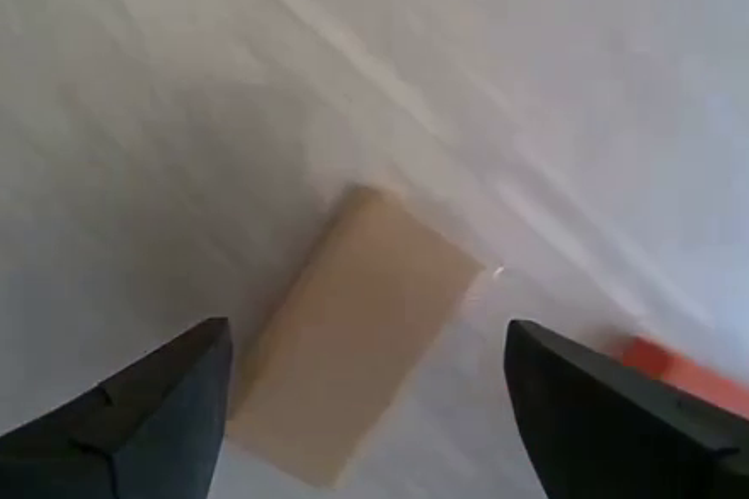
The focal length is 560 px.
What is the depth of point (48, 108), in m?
0.11
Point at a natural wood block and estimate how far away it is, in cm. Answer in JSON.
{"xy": [370, 302], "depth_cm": 12.1}
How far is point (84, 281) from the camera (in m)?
0.12
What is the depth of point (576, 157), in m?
0.13
